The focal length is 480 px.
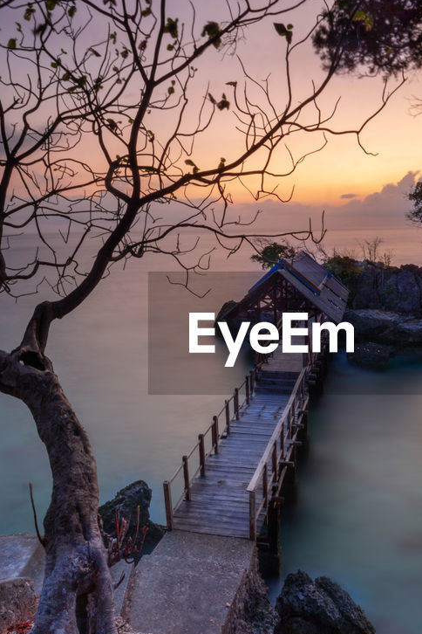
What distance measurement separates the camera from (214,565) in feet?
30.0

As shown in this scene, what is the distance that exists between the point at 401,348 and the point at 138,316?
2585 centimetres

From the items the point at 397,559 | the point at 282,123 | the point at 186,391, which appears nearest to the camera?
the point at 282,123

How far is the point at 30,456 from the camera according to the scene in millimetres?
19650

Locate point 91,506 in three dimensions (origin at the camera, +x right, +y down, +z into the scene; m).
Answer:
(-0.98, 1.60, 4.10)

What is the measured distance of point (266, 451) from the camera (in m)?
11.9

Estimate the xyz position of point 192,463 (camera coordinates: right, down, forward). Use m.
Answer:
(-0.64, 5.60, 18.19)

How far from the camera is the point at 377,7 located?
12.5ft

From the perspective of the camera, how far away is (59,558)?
3939mm

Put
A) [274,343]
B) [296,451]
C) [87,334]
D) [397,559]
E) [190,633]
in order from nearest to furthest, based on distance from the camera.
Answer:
[190,633]
[397,559]
[296,451]
[274,343]
[87,334]

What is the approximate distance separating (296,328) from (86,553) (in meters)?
19.8

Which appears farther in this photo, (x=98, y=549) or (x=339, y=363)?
(x=339, y=363)

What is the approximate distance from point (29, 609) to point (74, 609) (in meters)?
3.86

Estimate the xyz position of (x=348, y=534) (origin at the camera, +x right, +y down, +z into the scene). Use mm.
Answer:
(4098, 6470, 13615)

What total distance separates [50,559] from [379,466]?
16.2m

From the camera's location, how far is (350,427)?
2117cm

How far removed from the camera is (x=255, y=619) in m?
9.40

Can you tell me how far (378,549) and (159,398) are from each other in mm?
14623

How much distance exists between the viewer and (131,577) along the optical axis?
28.6 ft

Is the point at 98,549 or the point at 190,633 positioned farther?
the point at 190,633

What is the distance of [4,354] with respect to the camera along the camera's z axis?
4.54 meters

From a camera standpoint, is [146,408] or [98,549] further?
[146,408]

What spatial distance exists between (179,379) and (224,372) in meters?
3.02
